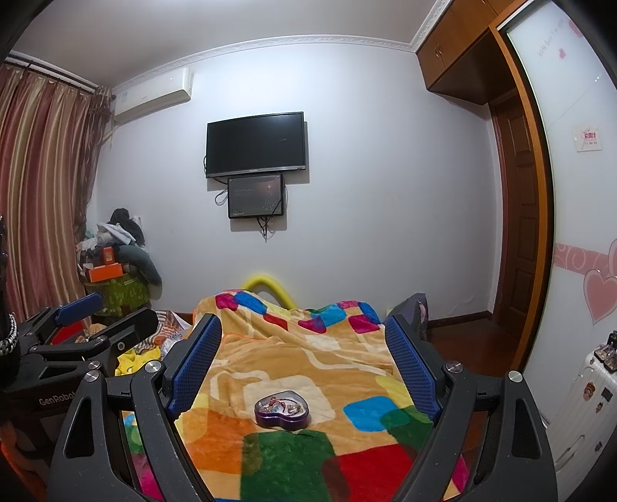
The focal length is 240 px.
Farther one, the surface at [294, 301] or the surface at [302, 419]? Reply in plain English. The surface at [294, 301], by depth.
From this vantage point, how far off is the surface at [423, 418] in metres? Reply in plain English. Maybe 0.33 metres.
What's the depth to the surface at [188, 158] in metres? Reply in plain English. The camera is 1.59 metres from the surface at [188, 158].
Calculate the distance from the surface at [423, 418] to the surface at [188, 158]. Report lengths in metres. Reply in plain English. Somewhere around 1.98 metres.
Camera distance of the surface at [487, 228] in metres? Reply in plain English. Estimated at 1.59 metres.
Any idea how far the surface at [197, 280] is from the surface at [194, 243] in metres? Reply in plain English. About 0.29 metres apart.
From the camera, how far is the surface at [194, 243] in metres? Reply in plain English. It's 1.69 metres away.
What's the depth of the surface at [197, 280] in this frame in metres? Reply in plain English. Somewhere near 1.74 metres.
